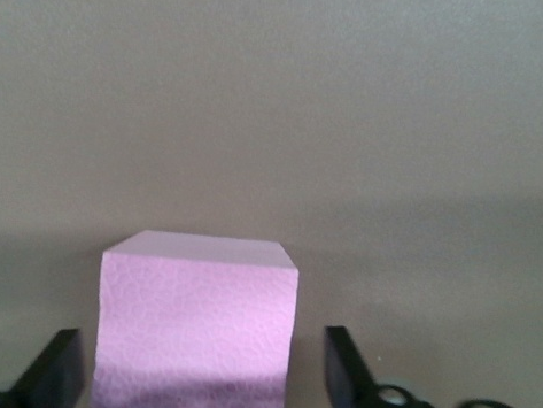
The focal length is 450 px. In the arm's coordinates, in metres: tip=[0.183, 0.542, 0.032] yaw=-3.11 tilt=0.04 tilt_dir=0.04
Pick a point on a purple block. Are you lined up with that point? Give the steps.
Purple block: pixel (198, 309)
Spot straight below the gripper: (205, 336)
Gap right in the image ≈ 0.001 m
Gap up in the image ≈ 0.022 m
Image right, in the arm's axes = (cos(yaw), sin(yaw)) = (cos(-3.11), sin(-3.11)) = (-1.000, -0.032)
Image up, in the arm's axes = (-sin(yaw), cos(yaw)) = (0.032, -1.000)
Move = gap right × image right + gap up × image up = 0.001 × (-1.000, -0.032) + 0.022 × (0.032, -1.000) = (0.000, -0.022) m
New position = tip + move = (0.183, 0.542) + (0.000, -0.022) = (0.183, 0.520) m
Distance to move = √(0.000² + (-0.022)²) = 0.022 m
Lined up (within 0.02 m)? 0.022 ≥ 0.02, so no
